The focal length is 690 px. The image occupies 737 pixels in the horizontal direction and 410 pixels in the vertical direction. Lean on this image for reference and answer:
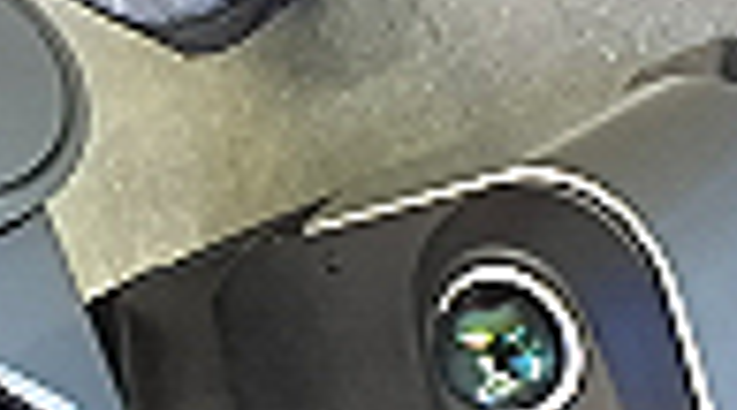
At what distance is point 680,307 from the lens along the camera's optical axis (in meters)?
0.180

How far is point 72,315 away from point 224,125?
0.459 m

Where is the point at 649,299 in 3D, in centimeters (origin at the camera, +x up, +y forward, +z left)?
(-2.7, 18.4, -7.9)

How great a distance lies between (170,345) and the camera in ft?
1.520

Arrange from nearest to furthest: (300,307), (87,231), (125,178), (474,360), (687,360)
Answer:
(687,360)
(474,360)
(300,307)
(125,178)
(87,231)

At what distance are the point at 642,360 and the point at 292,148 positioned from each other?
0.525 m

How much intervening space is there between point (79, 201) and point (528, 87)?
715mm

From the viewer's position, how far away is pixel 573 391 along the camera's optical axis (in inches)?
7.83

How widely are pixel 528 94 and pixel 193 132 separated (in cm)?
41.6

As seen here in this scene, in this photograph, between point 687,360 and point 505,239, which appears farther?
point 505,239

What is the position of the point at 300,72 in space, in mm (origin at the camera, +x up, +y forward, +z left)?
(123, 653, 61)

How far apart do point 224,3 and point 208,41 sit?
49 millimetres

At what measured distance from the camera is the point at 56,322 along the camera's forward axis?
30.0 centimetres

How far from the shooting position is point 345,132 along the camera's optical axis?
2.057 feet

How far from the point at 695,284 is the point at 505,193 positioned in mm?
64

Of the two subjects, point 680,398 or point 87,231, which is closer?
point 680,398

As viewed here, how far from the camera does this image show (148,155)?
0.854m

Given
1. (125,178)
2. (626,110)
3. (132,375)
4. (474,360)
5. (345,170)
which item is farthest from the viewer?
(125,178)

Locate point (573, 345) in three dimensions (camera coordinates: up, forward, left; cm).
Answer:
(-4.2, 19.5, -6.1)

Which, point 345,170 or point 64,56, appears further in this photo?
point 345,170

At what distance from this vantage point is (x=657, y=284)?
7.20 inches

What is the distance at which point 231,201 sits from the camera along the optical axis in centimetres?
76.2

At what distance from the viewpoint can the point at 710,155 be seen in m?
0.216
